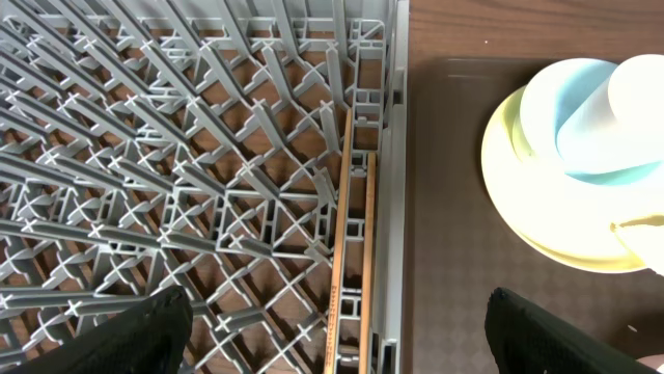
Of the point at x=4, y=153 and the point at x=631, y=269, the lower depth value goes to the point at x=631, y=269.
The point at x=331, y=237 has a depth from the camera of 31 centimeters.
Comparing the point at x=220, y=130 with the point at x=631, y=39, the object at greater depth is the point at x=631, y=39.
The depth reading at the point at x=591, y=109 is 26 centimeters.
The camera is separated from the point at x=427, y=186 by 33 centimeters.
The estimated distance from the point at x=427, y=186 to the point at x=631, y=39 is 27 centimeters.
